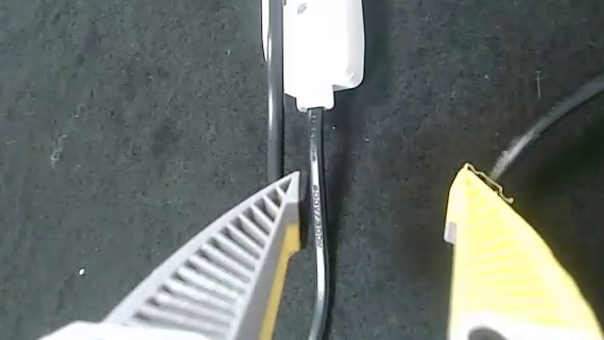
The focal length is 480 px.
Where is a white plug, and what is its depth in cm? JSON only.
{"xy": [324, 43], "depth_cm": 14.9}
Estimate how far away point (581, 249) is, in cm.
12.9
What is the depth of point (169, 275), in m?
0.089
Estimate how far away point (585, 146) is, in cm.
13.4
